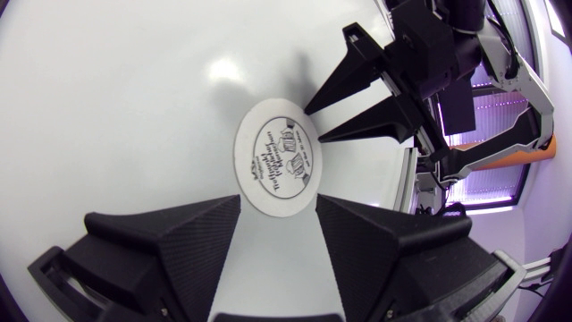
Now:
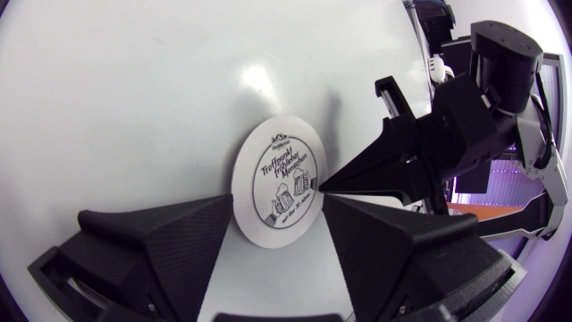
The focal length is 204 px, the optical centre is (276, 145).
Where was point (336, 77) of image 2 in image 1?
[305, 42]
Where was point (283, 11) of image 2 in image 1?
out of view
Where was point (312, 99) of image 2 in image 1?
[289, 63]
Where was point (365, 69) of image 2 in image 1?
[328, 32]
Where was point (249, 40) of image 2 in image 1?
[225, 24]
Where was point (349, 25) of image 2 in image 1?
out of view
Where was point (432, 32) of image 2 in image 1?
out of view
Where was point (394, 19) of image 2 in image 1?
out of view
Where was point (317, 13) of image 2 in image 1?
out of view
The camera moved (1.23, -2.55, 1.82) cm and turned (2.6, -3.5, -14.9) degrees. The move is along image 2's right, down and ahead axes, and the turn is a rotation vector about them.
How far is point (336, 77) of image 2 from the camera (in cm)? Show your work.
In image 1: (305, 42)
Lens distortion: too large to triangulate
Depth by eye ≈ 19.8 cm
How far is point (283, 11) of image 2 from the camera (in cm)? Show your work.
In image 1: out of view, so can't triangulate
Depth by eye ≈ 15.3 cm
